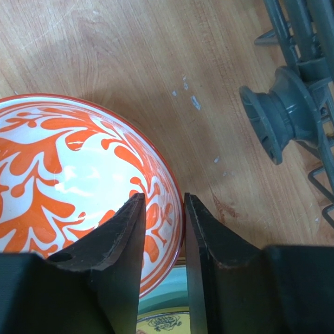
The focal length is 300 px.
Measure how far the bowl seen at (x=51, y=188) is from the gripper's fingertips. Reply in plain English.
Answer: Distance from the claw tips to the bowl seen at (x=51, y=188) is estimated at 7.0 cm.
